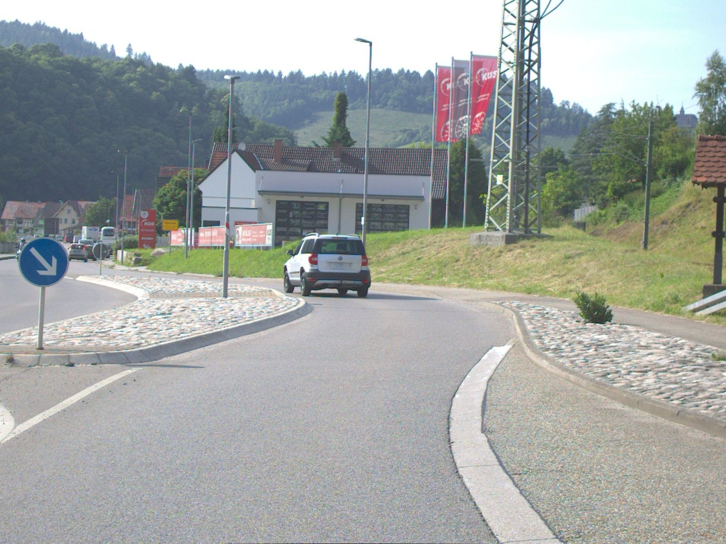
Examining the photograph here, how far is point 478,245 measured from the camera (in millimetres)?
50824

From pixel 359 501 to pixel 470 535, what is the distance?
113 centimetres

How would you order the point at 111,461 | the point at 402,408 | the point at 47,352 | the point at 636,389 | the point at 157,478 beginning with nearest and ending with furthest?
the point at 157,478 < the point at 111,461 < the point at 402,408 < the point at 636,389 < the point at 47,352

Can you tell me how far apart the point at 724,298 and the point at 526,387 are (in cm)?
1305

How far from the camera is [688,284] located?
3377 centimetres

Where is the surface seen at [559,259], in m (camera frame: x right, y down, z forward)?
(5.59, -0.35, 44.26)

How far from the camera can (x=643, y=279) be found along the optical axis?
36704mm

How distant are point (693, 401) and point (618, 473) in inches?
142

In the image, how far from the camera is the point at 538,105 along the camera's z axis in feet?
167

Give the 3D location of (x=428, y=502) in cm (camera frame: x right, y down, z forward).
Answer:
(38, 133, 905)

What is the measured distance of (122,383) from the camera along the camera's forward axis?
15874 mm

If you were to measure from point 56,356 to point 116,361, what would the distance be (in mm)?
750

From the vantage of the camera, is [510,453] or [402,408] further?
[402,408]

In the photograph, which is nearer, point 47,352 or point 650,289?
point 47,352

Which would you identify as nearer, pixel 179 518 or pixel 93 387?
pixel 179 518

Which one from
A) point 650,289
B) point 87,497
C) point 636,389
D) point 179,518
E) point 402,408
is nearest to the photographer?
point 179,518

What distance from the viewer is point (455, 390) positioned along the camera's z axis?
1532 cm

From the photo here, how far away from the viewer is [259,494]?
9.28 metres

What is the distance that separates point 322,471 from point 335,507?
1.39 m

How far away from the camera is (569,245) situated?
46.1 m

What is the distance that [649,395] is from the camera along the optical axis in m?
14.3

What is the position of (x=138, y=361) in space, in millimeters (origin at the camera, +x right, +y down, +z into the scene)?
(-2706, 1078, 18715)

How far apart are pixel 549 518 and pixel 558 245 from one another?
129ft
